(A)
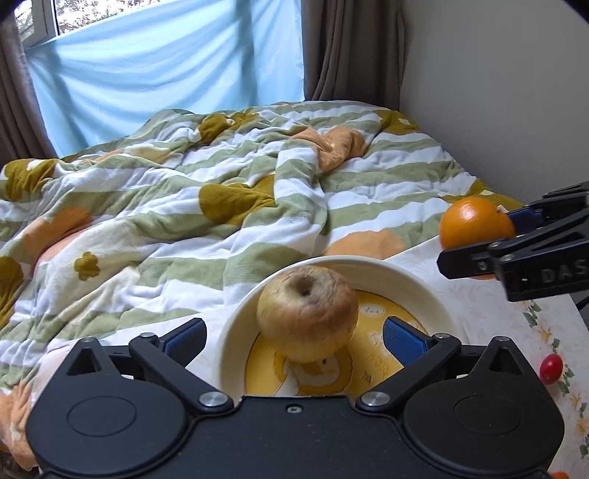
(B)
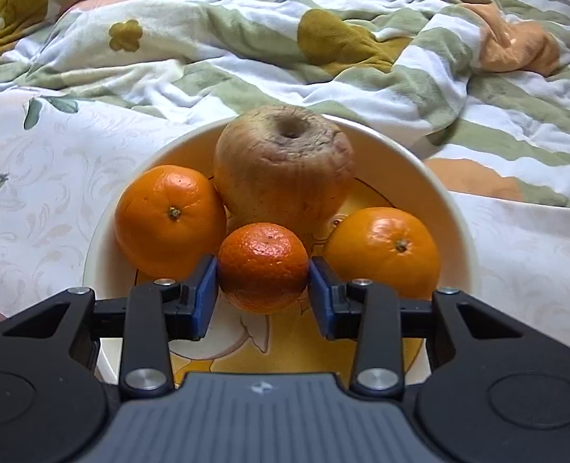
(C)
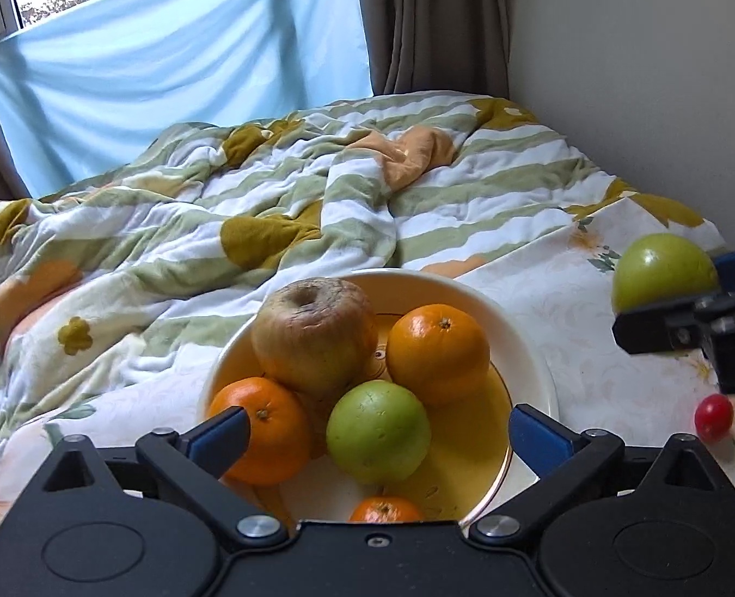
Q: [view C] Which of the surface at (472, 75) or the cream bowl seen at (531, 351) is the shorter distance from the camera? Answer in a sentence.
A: In the depth comparison of the surface at (472, 75) and the cream bowl seen at (531, 351), the closer one is the cream bowl seen at (531, 351).
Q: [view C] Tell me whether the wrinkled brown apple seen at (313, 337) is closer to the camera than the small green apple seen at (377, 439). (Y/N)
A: N
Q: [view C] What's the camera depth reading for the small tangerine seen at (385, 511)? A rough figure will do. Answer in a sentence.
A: The distance from the camera to the small tangerine seen at (385, 511) is 16 centimeters.
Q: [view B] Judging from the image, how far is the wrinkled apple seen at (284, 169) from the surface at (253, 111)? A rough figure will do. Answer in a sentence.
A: The distance of the wrinkled apple seen at (284, 169) from the surface at (253, 111) is about 4 centimeters.
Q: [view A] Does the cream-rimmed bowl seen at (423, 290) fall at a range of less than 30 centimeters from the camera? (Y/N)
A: Y
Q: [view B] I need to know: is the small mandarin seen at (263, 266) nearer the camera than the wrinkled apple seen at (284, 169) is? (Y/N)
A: Y
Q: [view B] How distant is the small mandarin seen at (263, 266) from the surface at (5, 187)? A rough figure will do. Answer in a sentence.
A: The distance separating the surface at (5, 187) and the small mandarin seen at (263, 266) is roughly 23 centimeters.
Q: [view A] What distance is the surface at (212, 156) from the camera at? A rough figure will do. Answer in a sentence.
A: Looking through the camera, the surface at (212, 156) is about 76 centimeters away.
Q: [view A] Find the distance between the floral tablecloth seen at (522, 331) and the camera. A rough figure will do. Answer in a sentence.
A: Along the camera's viewing axis, the floral tablecloth seen at (522, 331) is 21 centimeters out.
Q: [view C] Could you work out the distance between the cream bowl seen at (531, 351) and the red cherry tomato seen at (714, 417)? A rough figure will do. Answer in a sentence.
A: The 3D distance between the cream bowl seen at (531, 351) and the red cherry tomato seen at (714, 417) comes to 14 centimeters.
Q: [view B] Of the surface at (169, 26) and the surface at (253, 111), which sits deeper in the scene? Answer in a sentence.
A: Between the surface at (169, 26) and the surface at (253, 111), the greater distance from the camera belongs to the surface at (169, 26).
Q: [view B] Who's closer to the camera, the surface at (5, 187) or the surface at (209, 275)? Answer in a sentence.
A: Measured from the camera, the closer of the surface at (5, 187) and the surface at (209, 275) is the surface at (209, 275).
